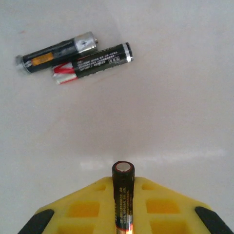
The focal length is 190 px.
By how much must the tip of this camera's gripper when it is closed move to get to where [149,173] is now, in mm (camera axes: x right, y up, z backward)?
(17, -2, -30)

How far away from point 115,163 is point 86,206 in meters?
0.023

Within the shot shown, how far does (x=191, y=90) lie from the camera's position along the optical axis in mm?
110

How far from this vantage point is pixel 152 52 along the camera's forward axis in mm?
104

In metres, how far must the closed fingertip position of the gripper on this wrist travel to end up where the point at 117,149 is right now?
0.030

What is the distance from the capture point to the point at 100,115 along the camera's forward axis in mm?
113

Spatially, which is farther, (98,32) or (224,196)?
(224,196)

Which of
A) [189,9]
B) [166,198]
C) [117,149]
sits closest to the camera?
[166,198]

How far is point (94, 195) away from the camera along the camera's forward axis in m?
0.073

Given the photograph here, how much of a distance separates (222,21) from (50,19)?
0.091 metres

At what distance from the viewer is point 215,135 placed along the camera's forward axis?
0.387ft

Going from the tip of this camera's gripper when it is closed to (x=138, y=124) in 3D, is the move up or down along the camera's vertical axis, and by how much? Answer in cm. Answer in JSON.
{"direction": "up", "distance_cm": 3.0}

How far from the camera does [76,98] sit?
110 millimetres

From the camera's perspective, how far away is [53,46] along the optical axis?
97mm

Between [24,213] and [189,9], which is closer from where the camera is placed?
[189,9]

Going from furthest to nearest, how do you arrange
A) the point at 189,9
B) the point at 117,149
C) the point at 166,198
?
the point at 117,149
the point at 189,9
the point at 166,198

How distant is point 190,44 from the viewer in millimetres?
104

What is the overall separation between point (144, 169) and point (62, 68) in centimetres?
7.8

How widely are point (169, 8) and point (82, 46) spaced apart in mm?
50

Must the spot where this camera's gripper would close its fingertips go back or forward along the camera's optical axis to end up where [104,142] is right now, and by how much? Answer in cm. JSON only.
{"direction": "forward", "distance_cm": 2.4}

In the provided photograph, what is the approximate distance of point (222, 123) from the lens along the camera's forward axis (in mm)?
116

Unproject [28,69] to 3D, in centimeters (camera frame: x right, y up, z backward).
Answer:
(-4.5, 2.4, -9.8)

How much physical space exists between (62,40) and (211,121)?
98 millimetres

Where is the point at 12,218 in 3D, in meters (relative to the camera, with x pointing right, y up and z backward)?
(-0.071, -0.069, -0.131)

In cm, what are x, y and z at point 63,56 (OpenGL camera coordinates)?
(-2.7, 3.0, -9.6)

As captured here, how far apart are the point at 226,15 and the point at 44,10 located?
9.6 cm

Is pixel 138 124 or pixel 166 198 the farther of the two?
pixel 138 124
